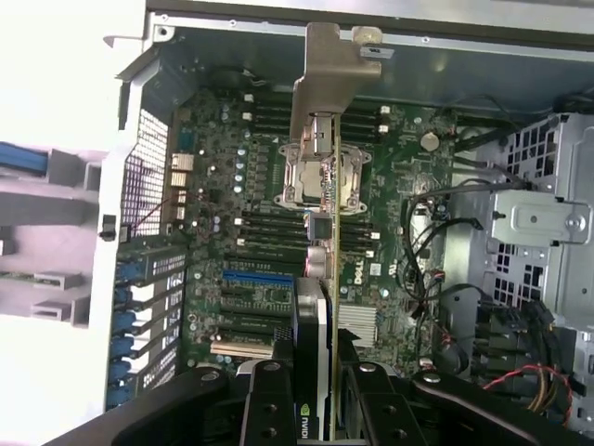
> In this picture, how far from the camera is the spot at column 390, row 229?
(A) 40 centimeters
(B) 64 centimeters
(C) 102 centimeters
(A) 40 centimeters
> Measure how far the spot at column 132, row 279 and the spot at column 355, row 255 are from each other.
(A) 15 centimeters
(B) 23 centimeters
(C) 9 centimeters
(B) 23 centimeters
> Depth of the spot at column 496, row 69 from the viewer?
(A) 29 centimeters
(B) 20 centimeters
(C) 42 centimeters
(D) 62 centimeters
(A) 29 centimeters
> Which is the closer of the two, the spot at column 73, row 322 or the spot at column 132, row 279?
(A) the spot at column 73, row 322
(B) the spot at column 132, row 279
(B) the spot at column 132, row 279
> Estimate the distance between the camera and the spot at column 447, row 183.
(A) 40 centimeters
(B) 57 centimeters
(A) 40 centimeters
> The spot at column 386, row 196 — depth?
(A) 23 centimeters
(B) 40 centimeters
(B) 40 centimeters
